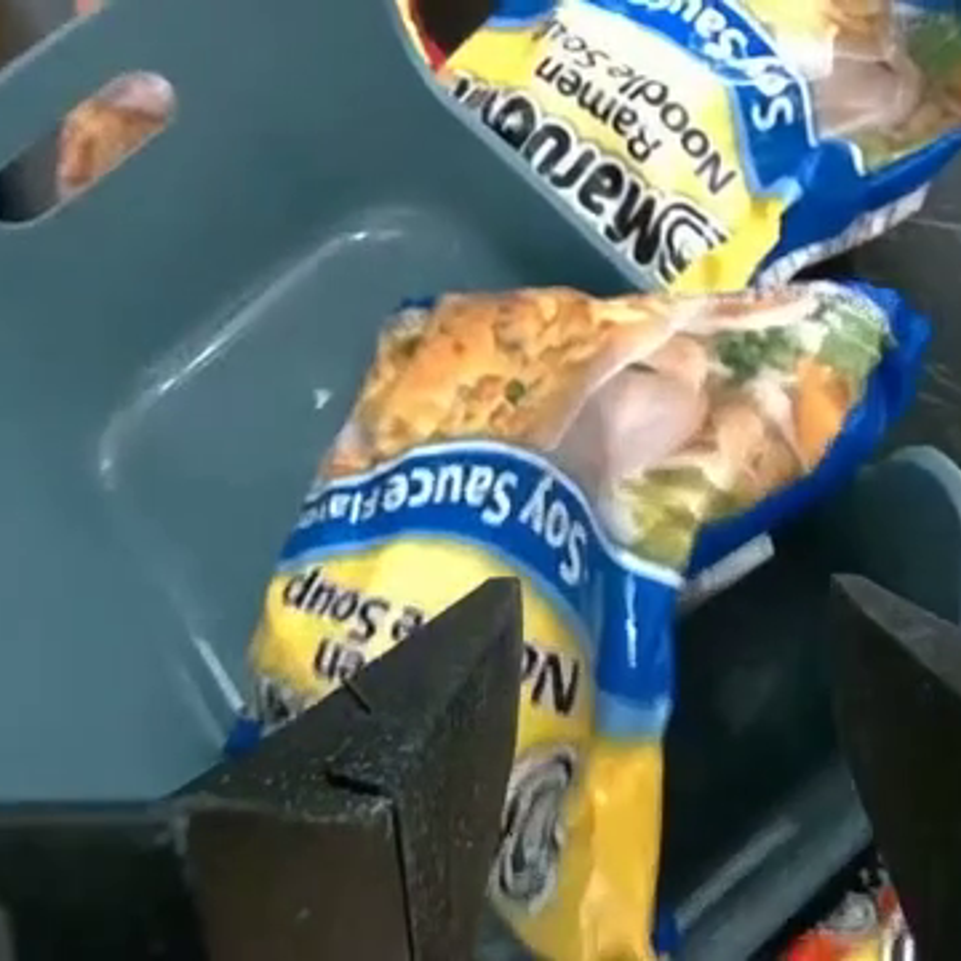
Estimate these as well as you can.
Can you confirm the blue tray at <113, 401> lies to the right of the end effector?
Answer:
No
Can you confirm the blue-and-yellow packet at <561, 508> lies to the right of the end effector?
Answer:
No
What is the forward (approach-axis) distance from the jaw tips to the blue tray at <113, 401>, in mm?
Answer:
122
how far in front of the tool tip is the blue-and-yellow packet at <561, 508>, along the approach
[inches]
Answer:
1.0
